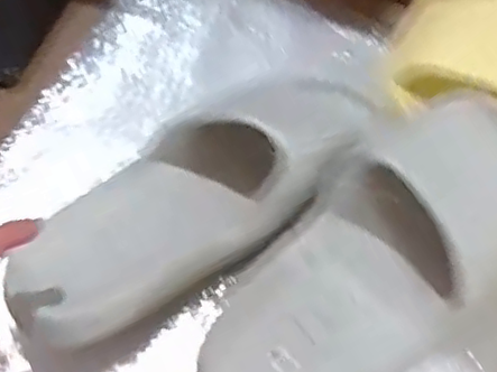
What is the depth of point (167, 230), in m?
0.424
